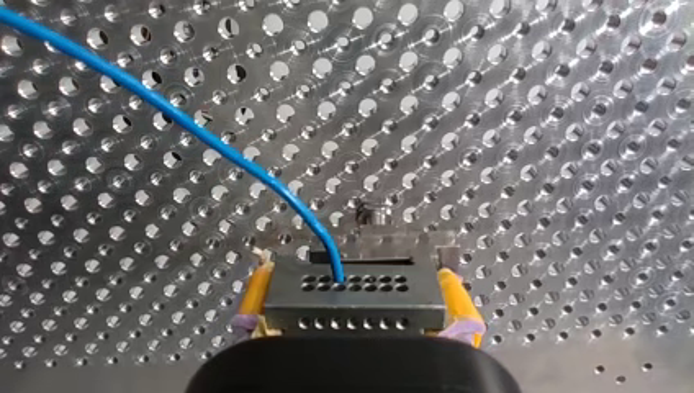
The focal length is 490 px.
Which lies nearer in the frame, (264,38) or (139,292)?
(264,38)

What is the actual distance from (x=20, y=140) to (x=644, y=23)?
0.301 m

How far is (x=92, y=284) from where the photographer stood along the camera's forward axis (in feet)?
0.937

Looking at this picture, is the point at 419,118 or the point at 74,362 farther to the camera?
the point at 74,362

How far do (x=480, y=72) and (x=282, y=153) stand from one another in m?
0.103

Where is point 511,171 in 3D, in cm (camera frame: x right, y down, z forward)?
(8.4, -2.0, 25.4)

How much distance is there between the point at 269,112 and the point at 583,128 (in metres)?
0.155

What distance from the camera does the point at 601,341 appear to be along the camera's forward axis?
30.8cm

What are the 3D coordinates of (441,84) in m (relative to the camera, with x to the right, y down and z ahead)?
(0.044, -0.060, 0.234)

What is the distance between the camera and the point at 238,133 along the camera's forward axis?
0.245 metres

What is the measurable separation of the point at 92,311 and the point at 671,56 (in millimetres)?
337

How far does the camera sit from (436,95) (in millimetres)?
236

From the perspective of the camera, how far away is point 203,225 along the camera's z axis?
268mm

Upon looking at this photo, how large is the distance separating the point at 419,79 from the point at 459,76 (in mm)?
18

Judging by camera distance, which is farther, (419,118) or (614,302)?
(614,302)

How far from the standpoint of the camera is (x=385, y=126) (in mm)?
245

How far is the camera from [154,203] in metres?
0.262

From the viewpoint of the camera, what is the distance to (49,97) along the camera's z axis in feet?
0.776

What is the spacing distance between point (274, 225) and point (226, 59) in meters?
0.088

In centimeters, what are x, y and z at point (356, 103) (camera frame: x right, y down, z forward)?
(0.3, -5.2, 23.8)

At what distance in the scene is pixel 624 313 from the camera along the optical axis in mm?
299
